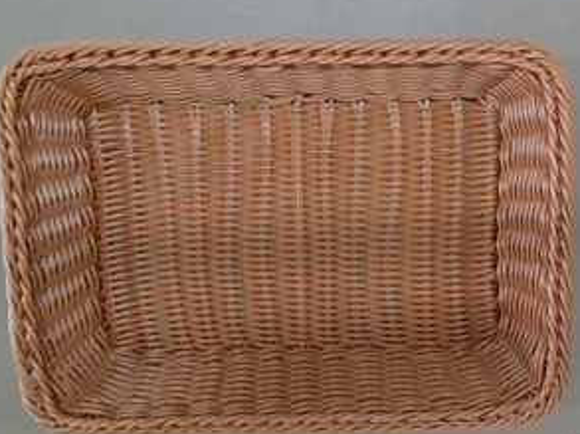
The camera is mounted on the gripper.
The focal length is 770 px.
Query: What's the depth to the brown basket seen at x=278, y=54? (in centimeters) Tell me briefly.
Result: The brown basket seen at x=278, y=54 has a depth from the camera of 43.7 centimeters.
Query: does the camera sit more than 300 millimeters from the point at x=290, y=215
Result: Yes.
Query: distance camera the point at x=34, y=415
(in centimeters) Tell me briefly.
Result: The z-distance from the camera to the point at x=34, y=415 is 47.9 centimeters.
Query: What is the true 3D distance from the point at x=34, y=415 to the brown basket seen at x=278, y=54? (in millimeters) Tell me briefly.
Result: Between the point at x=34, y=415 and the brown basket seen at x=278, y=54, the distance is 255 millimeters.
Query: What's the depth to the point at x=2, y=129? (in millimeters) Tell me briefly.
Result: The point at x=2, y=129 has a depth from the camera of 445 millimeters.
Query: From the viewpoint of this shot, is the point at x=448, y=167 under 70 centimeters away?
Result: Yes.
